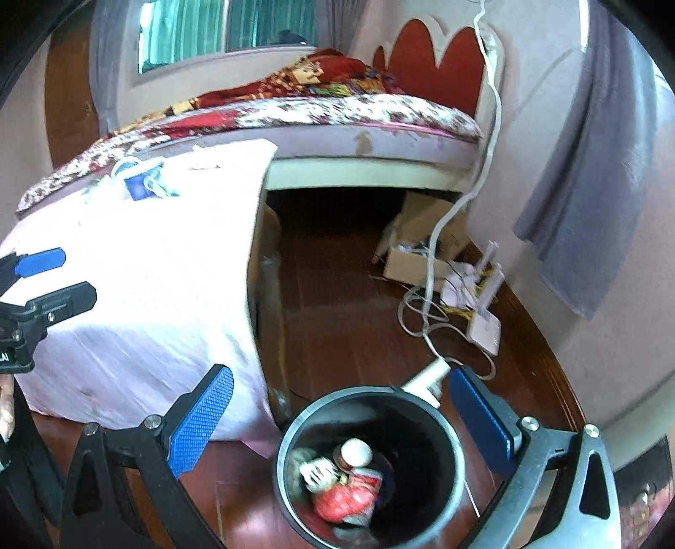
I'd like the distance from the camera to the cardboard box at pixel <412, 262>. Report lengths in cm. A rough figure will do.
78

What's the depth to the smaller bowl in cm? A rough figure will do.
not in this picture

Length of the straight line joining the dark round bin at pixel <294, 428> and the spot at pixel <167, 319> in cm? A rough figure will do.
20

Which is farther away in this picture, the spot at pixel <452, 468> or the white router?
white router

Is a wooden floor visible? (yes/no)
yes

